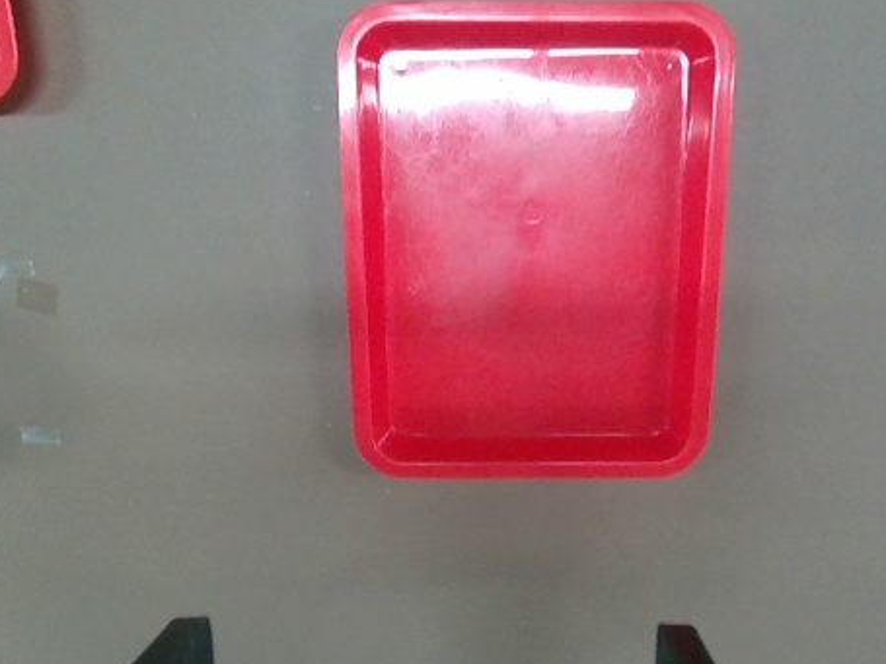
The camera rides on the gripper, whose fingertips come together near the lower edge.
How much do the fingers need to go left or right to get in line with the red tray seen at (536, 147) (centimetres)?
4.6 cm right, more or less.
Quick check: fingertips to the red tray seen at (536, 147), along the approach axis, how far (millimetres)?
The red tray seen at (536, 147): 396 mm.
